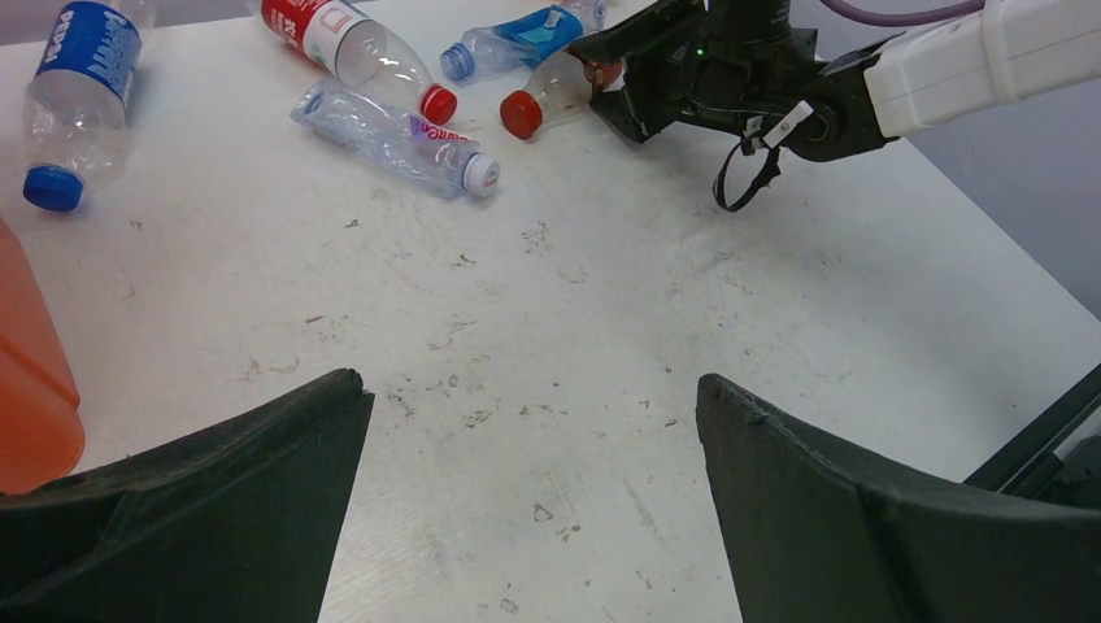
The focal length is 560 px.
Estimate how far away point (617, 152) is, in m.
0.564
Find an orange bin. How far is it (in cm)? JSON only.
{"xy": [39, 399], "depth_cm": 28.9}
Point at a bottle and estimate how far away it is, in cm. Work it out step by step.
Pixel: (418, 149)
Edge pixels: (302, 99), (495, 185)
Apparent size = √((495 - 302)² + (185 - 99)²) = 211 px
Actual size ≈ 17.9 cm
Distance from the camera = focal length × actual size / apparent size = 560 × 17.9 / 211 = 47.5 cm
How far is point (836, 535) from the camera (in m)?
0.075
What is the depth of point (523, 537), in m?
0.364
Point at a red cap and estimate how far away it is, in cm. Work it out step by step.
Pixel: (521, 113)
Edge pixels: (505, 97), (536, 129)
Apparent size = √((536 - 505)² + (129 - 97)²) = 45 px
Actual size ≈ 4.0 cm
Distance from the camera = focal length × actual size / apparent size = 560 × 4.0 / 45 = 49.8 cm
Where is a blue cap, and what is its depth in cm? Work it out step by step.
Pixel: (51, 184)
Edge pixels: (46, 207), (59, 167)
Apparent size = √((59 - 46)² + (207 - 167)²) = 42 px
Actual size ≈ 3.1 cm
Distance from the camera = focal length × actual size / apparent size = 560 × 3.1 / 42 = 41.3 cm
